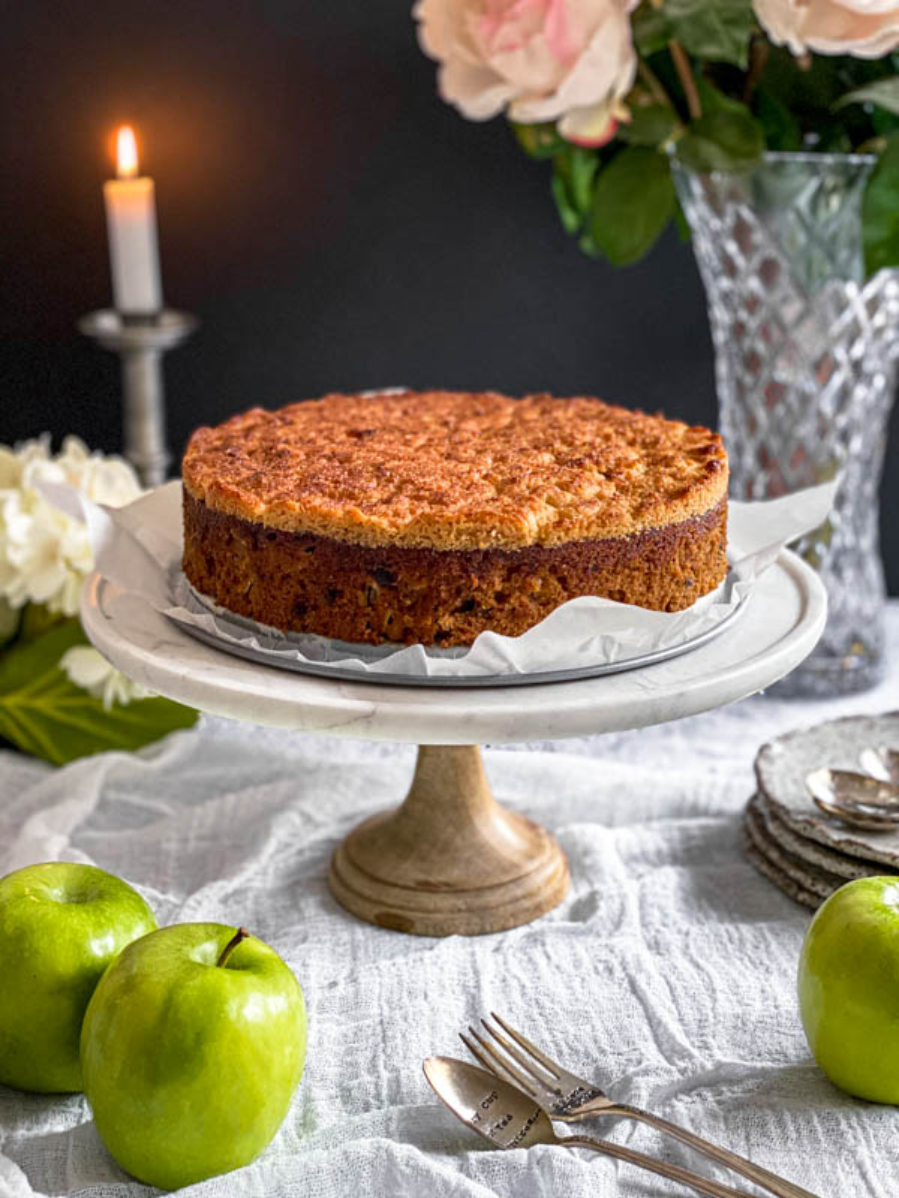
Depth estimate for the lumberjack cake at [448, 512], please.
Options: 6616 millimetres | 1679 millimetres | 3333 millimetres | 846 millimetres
846 millimetres
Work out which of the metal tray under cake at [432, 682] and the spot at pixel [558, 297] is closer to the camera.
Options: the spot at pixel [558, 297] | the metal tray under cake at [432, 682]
the metal tray under cake at [432, 682]
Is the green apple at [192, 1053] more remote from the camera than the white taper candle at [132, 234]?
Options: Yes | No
No
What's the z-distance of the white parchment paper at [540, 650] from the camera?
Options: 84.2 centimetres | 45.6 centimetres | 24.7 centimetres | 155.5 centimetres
84.2 centimetres
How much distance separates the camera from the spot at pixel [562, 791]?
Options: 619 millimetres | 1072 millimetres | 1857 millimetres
1072 millimetres
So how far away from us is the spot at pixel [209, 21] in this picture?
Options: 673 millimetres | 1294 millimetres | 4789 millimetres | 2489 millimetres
1294 millimetres
